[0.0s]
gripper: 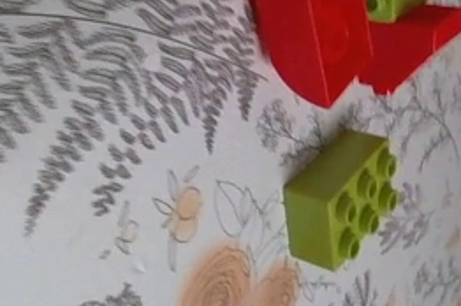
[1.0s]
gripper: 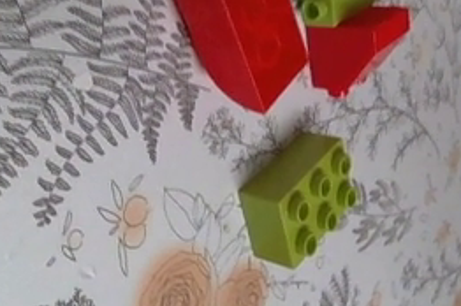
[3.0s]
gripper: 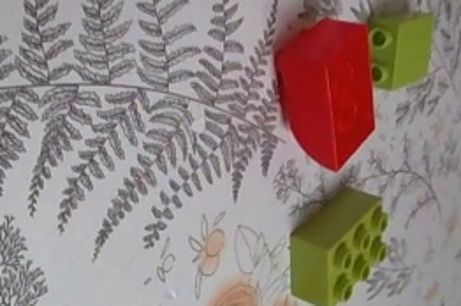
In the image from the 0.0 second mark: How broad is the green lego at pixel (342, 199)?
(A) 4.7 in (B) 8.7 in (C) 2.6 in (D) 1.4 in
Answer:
D
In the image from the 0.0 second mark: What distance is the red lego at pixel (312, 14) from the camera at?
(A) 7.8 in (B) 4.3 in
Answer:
A
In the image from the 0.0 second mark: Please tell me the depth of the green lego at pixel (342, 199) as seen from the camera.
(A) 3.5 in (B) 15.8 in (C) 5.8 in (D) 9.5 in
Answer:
D
